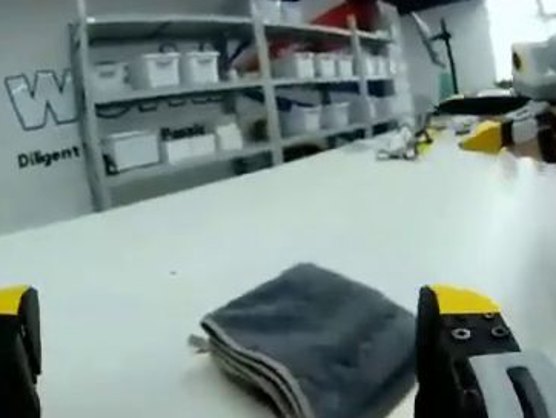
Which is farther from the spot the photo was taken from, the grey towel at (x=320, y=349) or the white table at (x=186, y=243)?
The white table.
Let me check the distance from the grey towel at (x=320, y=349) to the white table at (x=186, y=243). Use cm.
47.8 centimetres.
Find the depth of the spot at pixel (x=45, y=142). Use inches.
81.7 inches.
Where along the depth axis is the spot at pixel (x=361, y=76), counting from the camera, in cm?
351.0 centimetres.
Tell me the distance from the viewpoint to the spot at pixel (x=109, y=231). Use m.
0.785 metres.
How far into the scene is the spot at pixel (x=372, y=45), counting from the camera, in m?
4.206 metres.
